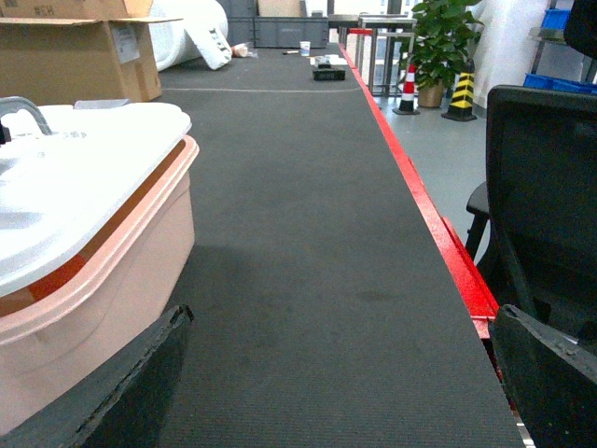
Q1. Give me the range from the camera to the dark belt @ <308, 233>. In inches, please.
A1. 21.8

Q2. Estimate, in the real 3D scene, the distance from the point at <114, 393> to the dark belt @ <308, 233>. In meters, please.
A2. 0.486

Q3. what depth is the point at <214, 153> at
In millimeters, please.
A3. 855

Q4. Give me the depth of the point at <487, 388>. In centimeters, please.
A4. 32.9

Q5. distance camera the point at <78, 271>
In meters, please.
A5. 0.232

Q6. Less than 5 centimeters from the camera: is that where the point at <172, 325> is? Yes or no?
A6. No.

